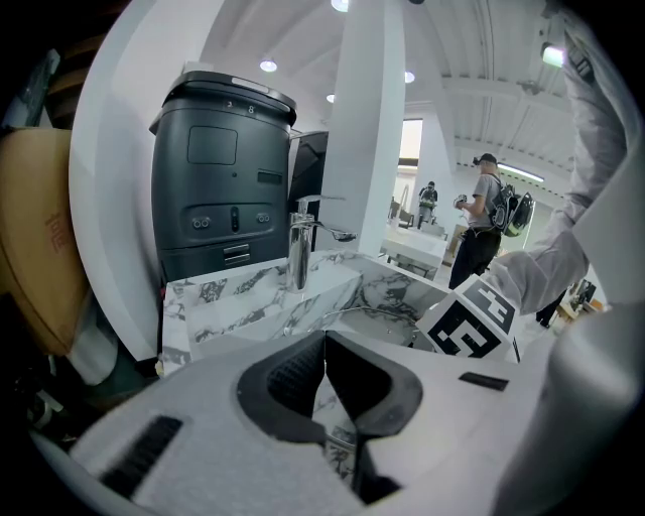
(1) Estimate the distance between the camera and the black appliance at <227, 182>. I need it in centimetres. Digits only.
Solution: 42.5
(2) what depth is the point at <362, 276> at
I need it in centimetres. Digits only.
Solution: 41.1
